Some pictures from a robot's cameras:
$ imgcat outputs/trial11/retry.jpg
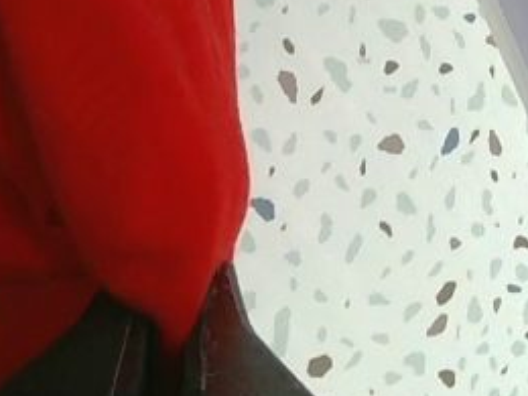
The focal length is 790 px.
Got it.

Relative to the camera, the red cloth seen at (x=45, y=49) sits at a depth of 11 cm.
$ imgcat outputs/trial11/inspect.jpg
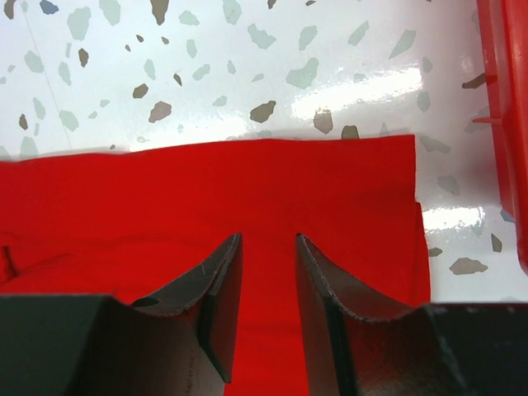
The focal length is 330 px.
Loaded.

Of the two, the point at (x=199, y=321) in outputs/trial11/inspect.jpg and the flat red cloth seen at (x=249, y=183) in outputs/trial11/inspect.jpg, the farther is the flat red cloth seen at (x=249, y=183) in outputs/trial11/inspect.jpg.
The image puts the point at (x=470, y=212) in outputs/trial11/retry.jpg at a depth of 56 cm.
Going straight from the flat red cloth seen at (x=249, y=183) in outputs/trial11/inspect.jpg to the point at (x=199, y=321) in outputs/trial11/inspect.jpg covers 16 cm.
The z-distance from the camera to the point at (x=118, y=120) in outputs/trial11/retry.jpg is 11 cm.
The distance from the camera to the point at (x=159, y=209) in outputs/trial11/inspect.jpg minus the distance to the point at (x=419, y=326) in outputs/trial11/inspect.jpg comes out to 21 cm.
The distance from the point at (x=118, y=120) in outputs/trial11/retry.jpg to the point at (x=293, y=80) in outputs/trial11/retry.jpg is 35 cm.
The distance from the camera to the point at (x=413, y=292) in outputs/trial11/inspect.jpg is 21 cm.
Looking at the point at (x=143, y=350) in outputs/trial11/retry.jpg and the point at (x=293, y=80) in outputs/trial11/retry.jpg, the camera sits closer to the point at (x=143, y=350) in outputs/trial11/retry.jpg.
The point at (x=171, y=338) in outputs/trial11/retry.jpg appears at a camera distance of 11 cm.
